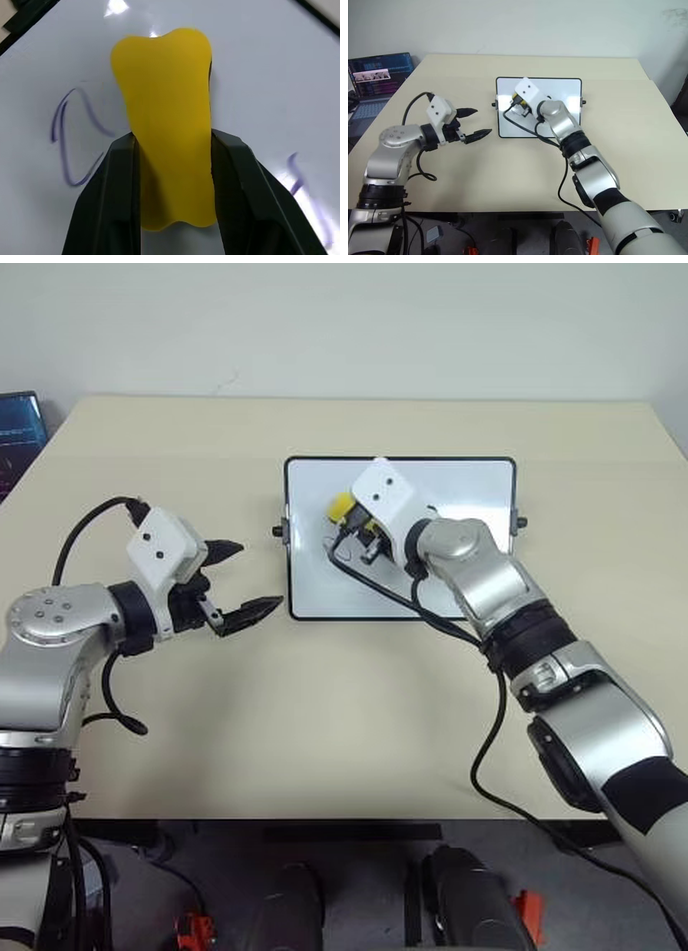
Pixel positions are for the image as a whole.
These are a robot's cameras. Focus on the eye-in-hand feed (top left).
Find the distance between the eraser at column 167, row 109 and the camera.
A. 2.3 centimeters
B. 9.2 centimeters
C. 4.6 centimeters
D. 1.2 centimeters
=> B
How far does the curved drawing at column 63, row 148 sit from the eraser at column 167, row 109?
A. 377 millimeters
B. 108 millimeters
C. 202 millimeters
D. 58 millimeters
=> D
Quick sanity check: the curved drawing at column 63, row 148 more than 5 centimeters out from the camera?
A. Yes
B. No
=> A
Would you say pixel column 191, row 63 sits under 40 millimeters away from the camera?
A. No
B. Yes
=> A
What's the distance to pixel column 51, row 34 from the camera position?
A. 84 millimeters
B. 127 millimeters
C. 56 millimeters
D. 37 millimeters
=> B
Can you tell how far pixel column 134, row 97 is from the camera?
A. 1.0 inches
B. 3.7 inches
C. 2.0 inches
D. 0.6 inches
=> B
